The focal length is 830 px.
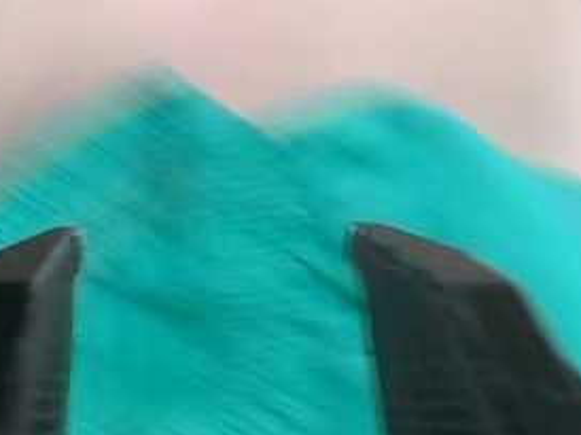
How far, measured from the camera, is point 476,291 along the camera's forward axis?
0.078 m

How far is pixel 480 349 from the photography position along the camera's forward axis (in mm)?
72

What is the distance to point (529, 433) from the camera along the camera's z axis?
2.60 inches

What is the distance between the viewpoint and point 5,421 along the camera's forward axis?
0.206 ft

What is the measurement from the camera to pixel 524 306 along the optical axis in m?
0.077

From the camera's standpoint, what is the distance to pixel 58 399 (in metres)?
0.082

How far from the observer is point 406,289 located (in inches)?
3.42
